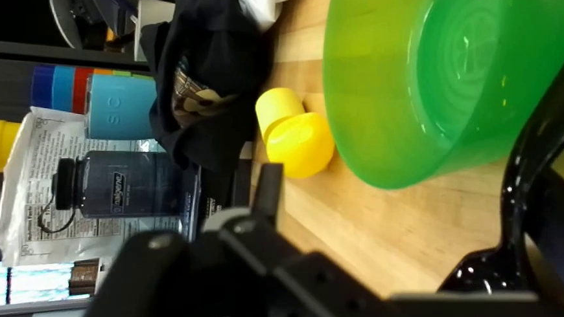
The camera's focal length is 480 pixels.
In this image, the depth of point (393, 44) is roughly 232 millimetres.
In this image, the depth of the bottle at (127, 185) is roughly 625 millimetres.
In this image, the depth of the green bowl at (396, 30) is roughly 230 millimetres.
